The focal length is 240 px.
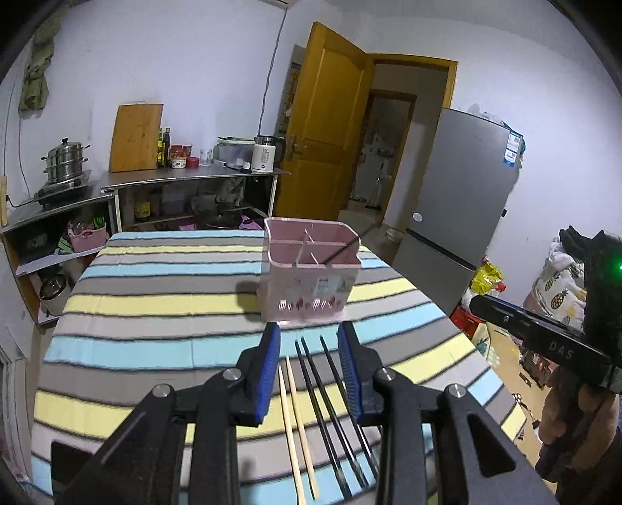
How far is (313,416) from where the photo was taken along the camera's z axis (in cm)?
24.7

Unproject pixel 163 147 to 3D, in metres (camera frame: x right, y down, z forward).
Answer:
(-0.928, -0.772, 1.193)

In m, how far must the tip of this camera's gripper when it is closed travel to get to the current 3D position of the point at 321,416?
0.185

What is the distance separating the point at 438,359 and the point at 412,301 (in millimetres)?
157

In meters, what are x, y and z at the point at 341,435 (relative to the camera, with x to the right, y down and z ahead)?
(0.040, 0.199, 0.229)

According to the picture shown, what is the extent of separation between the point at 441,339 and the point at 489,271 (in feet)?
3.783

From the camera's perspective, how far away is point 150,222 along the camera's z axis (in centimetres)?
128.1

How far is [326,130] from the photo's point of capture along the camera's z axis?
5.559 ft

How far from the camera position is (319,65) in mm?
1283

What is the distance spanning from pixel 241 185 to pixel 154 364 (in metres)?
1.599

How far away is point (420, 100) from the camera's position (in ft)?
7.508

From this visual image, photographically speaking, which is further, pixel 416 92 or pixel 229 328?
pixel 416 92

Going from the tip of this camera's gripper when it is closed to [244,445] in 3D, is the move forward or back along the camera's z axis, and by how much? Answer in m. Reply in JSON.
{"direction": "forward", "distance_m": 0.067}

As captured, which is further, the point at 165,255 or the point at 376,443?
the point at 165,255

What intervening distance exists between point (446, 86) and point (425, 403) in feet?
6.937

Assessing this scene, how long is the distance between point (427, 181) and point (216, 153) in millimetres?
1413

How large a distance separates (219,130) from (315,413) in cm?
179.1

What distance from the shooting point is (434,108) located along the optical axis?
220.1cm

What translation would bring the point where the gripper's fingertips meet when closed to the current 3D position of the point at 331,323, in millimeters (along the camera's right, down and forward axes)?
(41, 60, 263)

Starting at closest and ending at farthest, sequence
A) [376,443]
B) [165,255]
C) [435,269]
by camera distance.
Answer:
[376,443], [165,255], [435,269]

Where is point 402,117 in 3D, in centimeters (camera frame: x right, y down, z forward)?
(141.3, -221.5, 284.8)

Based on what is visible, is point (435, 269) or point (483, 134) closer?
point (483, 134)

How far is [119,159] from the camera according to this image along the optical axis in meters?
1.017

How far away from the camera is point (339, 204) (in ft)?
7.594

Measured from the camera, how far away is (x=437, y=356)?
36.1 cm

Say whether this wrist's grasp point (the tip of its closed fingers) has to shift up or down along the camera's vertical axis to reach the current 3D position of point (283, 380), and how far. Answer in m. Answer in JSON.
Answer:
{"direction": "down", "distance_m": 0.110}

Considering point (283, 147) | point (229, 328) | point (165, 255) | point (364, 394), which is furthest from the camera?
point (283, 147)
